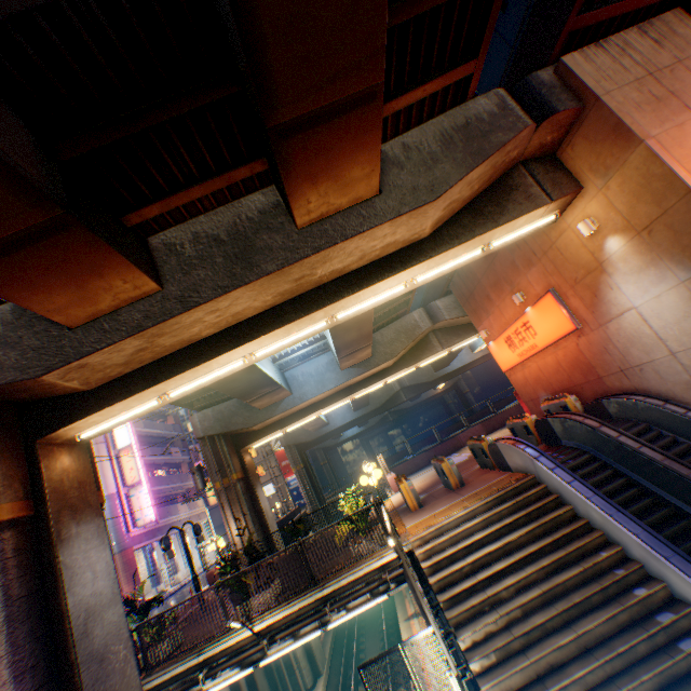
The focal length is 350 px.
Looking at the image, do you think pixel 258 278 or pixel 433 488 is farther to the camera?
pixel 433 488

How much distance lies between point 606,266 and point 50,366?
1414 centimetres

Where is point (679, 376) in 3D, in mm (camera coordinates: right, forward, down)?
(8954, 9258, 825)

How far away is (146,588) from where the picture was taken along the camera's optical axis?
37.5m

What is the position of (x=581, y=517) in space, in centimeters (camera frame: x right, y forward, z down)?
(569, 833, 415)

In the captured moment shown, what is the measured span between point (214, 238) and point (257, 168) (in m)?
1.82

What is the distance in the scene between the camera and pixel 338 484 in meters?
65.5

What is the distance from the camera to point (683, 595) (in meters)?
6.18

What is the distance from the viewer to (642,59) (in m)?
8.35

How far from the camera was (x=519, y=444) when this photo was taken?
10367 mm

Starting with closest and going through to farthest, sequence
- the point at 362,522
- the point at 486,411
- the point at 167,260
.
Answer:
the point at 167,260 < the point at 362,522 < the point at 486,411

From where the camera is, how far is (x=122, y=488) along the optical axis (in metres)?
29.4

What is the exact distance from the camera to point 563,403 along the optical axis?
44.3 feet

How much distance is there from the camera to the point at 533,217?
32.0 ft

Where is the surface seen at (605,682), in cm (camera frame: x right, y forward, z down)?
(434, 578, 565)

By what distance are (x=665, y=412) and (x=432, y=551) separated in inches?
295

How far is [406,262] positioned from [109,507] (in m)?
32.1

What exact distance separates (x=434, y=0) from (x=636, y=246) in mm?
7345

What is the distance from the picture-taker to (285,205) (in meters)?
8.10

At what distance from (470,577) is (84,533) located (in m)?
9.25

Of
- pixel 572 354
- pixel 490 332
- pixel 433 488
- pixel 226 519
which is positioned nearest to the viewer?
pixel 572 354

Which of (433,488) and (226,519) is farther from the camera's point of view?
(226,519)

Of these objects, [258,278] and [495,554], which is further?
[495,554]
